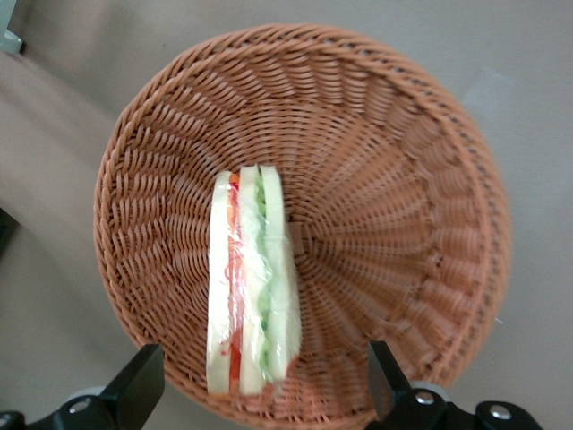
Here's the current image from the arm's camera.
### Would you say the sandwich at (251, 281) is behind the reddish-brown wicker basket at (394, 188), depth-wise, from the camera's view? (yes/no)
no

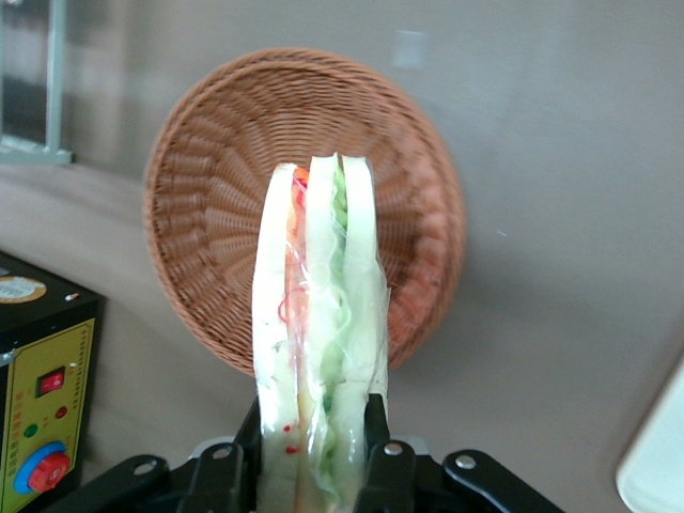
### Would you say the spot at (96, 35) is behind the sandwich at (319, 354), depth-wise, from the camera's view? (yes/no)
yes

